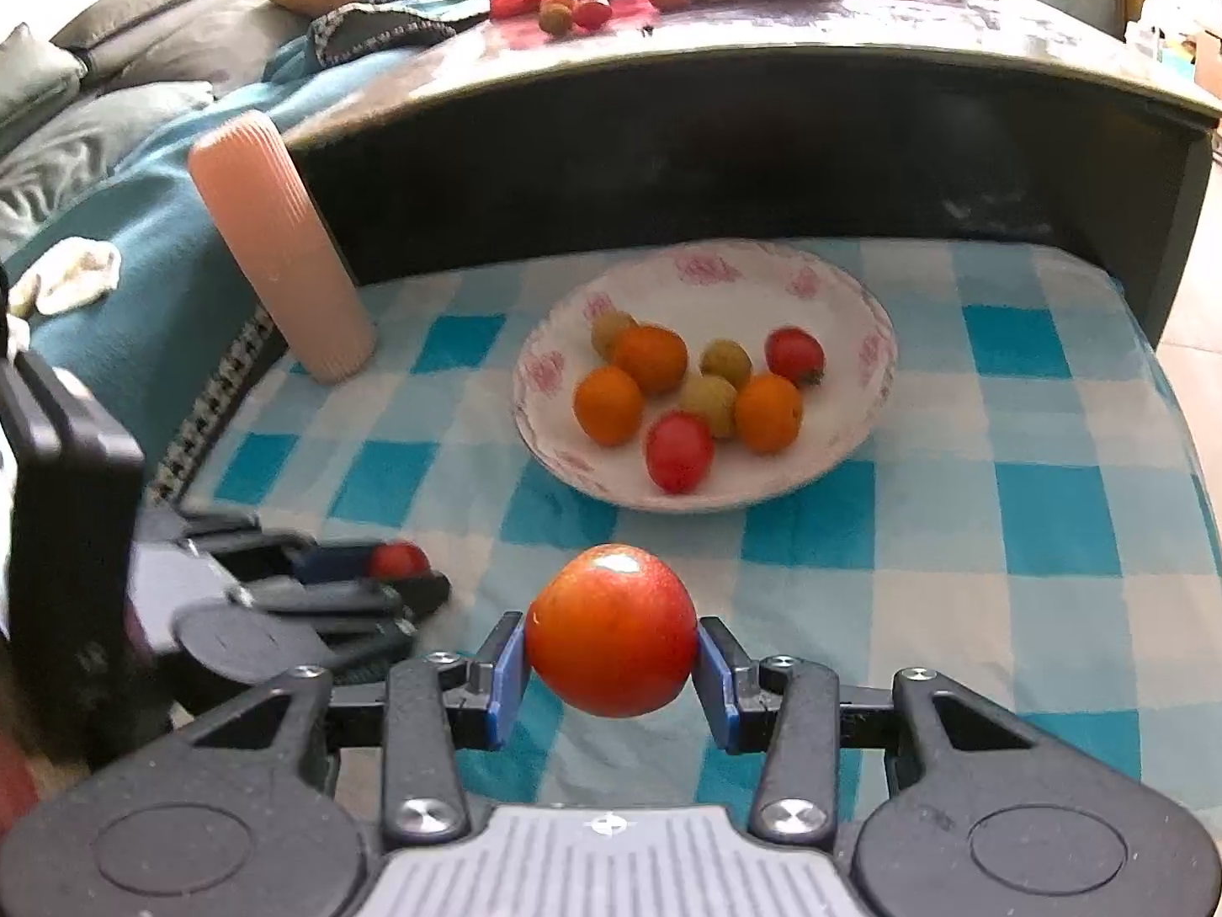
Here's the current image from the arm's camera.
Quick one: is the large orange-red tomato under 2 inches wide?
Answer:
yes
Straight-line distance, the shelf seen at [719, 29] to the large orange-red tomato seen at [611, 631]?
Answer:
approximately 13.7 inches
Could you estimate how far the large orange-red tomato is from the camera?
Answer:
approximately 4.9 inches
